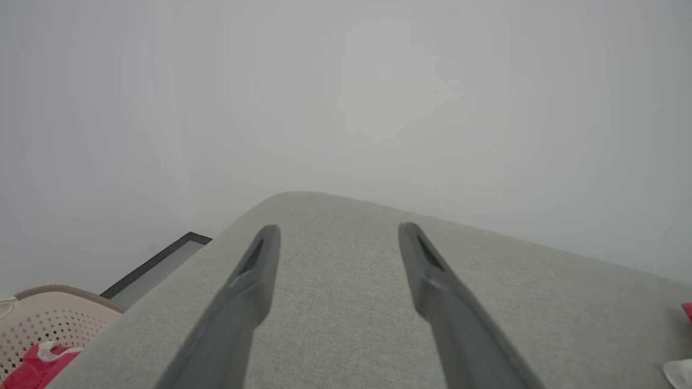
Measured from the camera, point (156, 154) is 0.698 meters away.
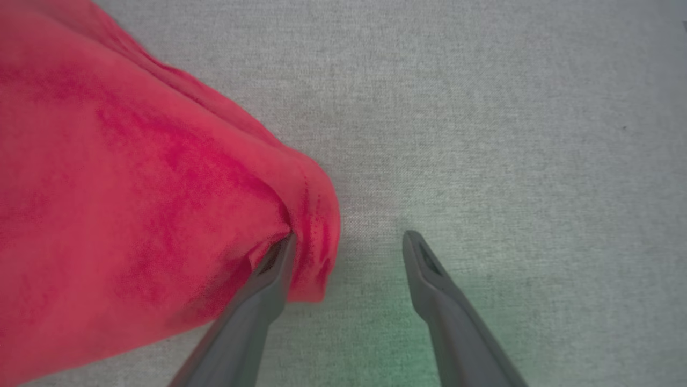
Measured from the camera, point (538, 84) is 0.142 meters away.
